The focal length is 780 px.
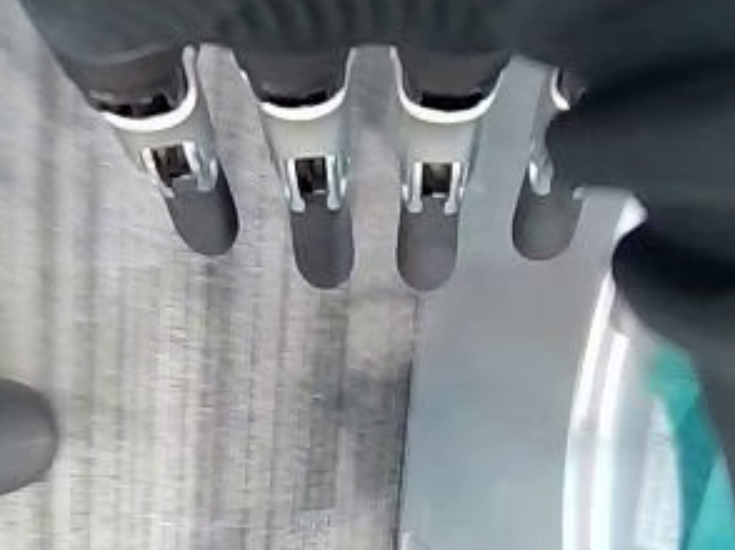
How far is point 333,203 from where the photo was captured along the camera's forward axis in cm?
17.7

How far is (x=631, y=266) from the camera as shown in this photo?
0.230ft

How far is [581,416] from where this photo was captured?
231 millimetres

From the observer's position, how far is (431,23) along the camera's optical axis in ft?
0.280

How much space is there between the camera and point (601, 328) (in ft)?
0.732

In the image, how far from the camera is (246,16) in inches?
3.55

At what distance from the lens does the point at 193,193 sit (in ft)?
0.483

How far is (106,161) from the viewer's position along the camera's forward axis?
40.0cm

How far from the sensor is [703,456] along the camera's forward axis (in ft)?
0.639

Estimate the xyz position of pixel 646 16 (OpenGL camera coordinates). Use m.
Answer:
(0.020, 0.019, -0.059)

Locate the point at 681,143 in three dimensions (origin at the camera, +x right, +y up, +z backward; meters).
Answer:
(0.023, 0.009, -0.058)

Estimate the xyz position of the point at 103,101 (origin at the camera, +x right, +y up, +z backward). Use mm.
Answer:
(-40, 26, -124)
